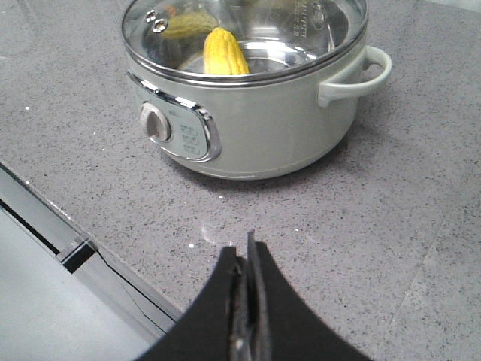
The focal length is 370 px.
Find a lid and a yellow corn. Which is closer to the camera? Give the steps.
Lid: pixel (286, 37), depth: about 45.9 cm
Yellow corn: pixel (224, 59), depth: about 39.4 cm
Depths: 39.4 < 45.9
Closer to the camera: yellow corn
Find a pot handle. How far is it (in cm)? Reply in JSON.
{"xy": [331, 90], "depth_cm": 30.4}
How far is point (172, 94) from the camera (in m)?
0.316
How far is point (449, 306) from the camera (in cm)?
29.8
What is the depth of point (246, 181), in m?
0.401
